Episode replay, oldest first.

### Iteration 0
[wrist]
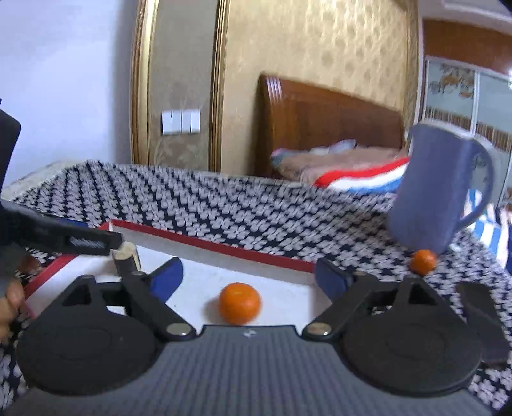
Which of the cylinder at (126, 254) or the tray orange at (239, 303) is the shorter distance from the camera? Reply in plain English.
Between the cylinder at (126, 254) and the tray orange at (239, 303), the lens is nearest to the tray orange.
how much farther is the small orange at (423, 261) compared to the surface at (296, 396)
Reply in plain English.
Relative to the surface at (296, 396), the small orange at (423, 261) is further back by 25.2 cm.
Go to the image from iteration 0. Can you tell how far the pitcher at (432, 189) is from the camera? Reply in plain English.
The pitcher at (432, 189) is at a depth of 32.3 cm.

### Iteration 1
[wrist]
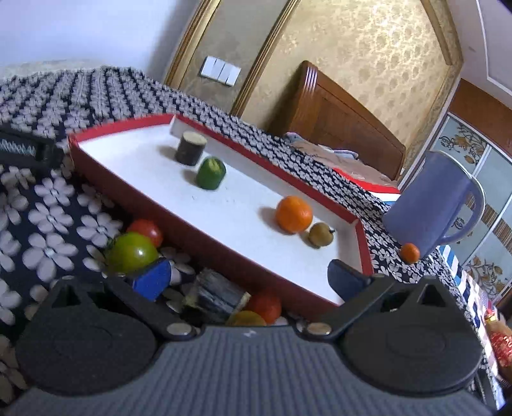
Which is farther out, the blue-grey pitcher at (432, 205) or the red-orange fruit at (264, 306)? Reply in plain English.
Depth comparison of the blue-grey pitcher at (432, 205) and the red-orange fruit at (264, 306): the farther is the blue-grey pitcher.
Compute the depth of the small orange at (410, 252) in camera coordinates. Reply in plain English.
The camera's distance to the small orange at (410, 252) comes out to 37.0 cm.
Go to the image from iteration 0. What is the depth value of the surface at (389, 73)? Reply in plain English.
In camera coordinates, the surface at (389, 73) has a depth of 174.3 cm.
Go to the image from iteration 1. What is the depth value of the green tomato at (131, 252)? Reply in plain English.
The camera is separated from the green tomato at (131, 252) by 13.3 cm.
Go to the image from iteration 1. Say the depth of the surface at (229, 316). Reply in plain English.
The camera depth at the surface at (229, 316) is 12.8 cm.
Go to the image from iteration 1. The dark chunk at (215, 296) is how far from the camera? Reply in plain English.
The estimated depth of the dark chunk at (215, 296) from the camera is 13.1 cm.
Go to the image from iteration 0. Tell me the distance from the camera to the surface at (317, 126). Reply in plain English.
The camera is separated from the surface at (317, 126) by 132.3 cm.
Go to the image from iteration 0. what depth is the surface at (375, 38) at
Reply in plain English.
The surface at (375, 38) is at a depth of 148.4 cm.
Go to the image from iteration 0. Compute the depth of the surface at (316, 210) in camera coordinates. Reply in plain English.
The depth of the surface at (316, 210) is 47.0 cm.
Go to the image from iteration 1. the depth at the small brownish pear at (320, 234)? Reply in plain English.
Along the camera's viewing axis, the small brownish pear at (320, 234) is 26.2 cm out.
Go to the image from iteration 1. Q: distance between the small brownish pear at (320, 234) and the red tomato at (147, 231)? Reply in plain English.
The vector from the small brownish pear at (320, 234) to the red tomato at (147, 231) has a length of 18.6 cm.
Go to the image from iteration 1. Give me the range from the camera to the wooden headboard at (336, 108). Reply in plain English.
The estimated depth of the wooden headboard at (336, 108) from the camera is 133.1 cm.
